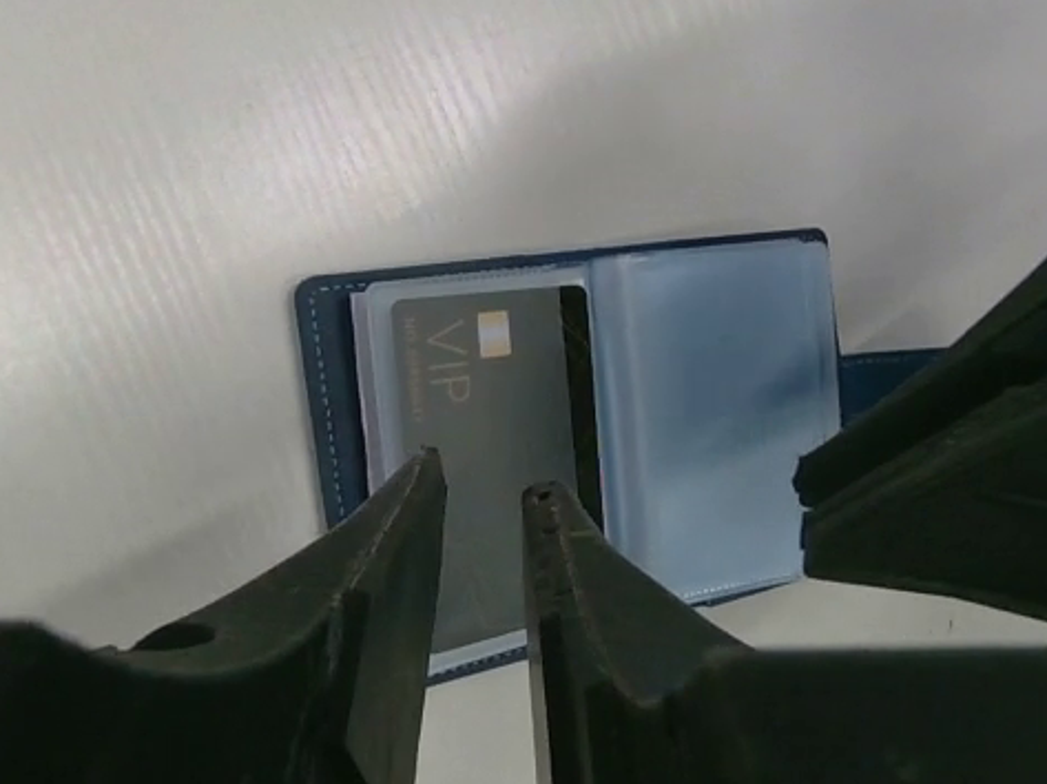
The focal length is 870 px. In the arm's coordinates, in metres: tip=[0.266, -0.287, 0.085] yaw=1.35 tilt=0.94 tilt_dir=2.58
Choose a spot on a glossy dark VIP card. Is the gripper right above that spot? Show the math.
Glossy dark VIP card: pixel (490, 393)
Going straight down, the gripper lands at: (379, 469)
Error right in the picture ≈ 0.028 m
Error up in the picture ≈ 0.018 m
Picture right, in the arm's axes = (cos(yaw), sin(yaw)) = (cos(1.35), sin(1.35)) = (0.219, 0.976)
Picture up, in the arm's axes = (-sin(yaw), cos(yaw)) = (-0.976, 0.219)
Move = error right × picture right + error up × picture up = 0.028 × (0.219, 0.976) + 0.018 × (-0.976, 0.219) = (-0.011, 0.031) m
Goal = tip + move = (0.266, -0.287) + (-0.011, 0.031) = (0.255, -0.256) m
Distance to move = √((-0.011)² + 0.031²) = 0.033 m
Lined up (within 0.02 m)? 0.033 ≥ 0.02, so no
